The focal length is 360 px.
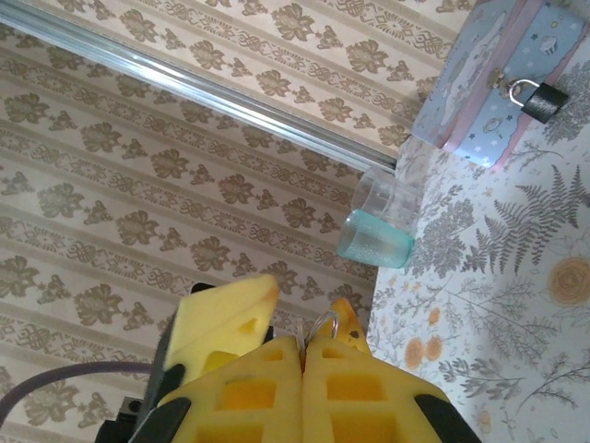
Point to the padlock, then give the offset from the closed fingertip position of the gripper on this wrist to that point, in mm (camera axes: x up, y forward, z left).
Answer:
(541, 98), offset (160, 266, -245)

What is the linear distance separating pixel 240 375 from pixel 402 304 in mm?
484

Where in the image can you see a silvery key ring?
[324, 325]

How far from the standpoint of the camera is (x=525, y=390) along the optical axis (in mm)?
286

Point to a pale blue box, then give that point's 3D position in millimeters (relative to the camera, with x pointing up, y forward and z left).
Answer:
(479, 75), at (157, 384, -196)

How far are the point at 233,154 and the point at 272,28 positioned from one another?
9.84 inches

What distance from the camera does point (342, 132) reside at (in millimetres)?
789

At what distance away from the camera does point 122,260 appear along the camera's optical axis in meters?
0.611

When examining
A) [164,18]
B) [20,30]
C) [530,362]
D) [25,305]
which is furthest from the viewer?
[20,30]

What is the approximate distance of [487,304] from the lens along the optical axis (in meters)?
0.361

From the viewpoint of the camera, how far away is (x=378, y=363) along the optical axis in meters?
0.077

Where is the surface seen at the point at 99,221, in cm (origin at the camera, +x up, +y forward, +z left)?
(-0.1, 62.3, 34.6)

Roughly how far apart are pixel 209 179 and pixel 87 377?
1.278 feet

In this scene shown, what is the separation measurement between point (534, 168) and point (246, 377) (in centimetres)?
39.5

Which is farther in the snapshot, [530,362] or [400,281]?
[400,281]

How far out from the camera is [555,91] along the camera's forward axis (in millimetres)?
352

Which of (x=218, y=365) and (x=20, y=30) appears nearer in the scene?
(x=218, y=365)

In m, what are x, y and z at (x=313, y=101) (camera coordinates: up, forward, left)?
(0.243, 0.734, -0.033)

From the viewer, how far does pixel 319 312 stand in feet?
2.209

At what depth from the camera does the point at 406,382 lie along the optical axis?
0.068m
